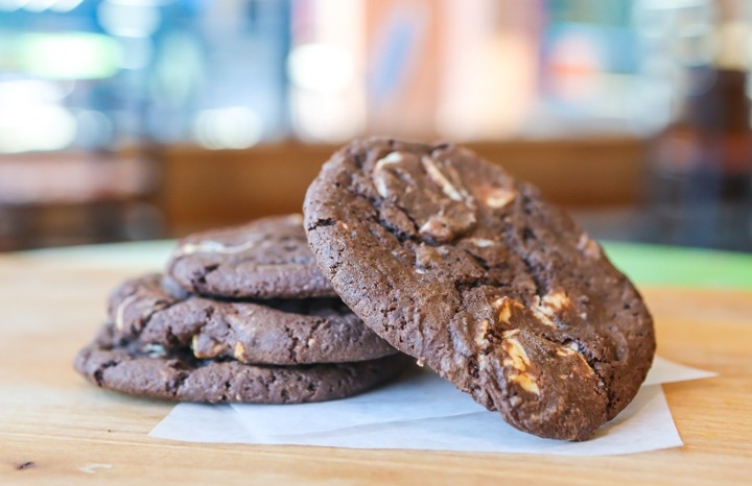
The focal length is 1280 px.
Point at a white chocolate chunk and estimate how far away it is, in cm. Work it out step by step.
Pixel: (518, 364)
Edge pixels: (506, 333), (531, 392)
Apparent size = sqrt((531 - 506)**2 + (392 - 333)**2) = 64 px
Real size ~ 1.4 cm
Depth = focal length * real size / apparent size = 1280 * 1.4 / 64 = 28.0 cm
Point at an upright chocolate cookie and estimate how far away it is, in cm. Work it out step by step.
Pixel: (479, 283)
Edge pixels: (323, 167), (633, 395)
Apparent size = sqrt((633 - 323)**2 + (395 - 167)**2) = 385 px
Real size ~ 9.1 cm
Depth = focal length * real size / apparent size = 1280 * 9.1 / 385 = 30.3 cm
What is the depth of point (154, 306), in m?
0.319
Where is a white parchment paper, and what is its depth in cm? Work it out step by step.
Pixel: (425, 420)
Edge pixels: (154, 429), (713, 374)
Apparent size = sqrt((713 - 154)**2 + (429 - 374)**2) = 562 px
Real size ~ 12.9 cm
Depth = focal length * real size / apparent size = 1280 * 12.9 / 562 = 29.4 cm
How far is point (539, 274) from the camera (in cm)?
31.6
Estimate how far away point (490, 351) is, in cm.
28.0
